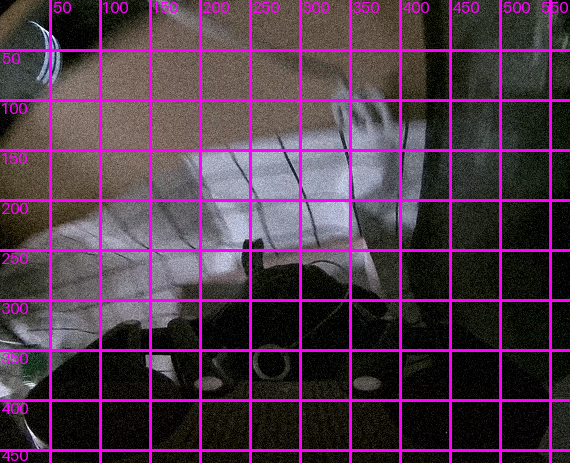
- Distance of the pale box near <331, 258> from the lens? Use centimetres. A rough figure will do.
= 24
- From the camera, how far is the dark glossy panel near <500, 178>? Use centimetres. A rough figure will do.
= 11
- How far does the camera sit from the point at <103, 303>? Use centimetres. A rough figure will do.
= 29
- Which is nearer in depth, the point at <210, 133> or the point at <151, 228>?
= point at <210, 133>
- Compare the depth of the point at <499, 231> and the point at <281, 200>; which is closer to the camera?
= point at <499, 231>
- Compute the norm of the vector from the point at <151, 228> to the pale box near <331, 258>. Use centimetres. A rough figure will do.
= 18
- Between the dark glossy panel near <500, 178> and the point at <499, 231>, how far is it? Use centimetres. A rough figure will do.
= 3
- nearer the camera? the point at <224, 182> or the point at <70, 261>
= point at <224, 182>
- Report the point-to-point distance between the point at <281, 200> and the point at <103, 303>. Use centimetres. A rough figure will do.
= 27
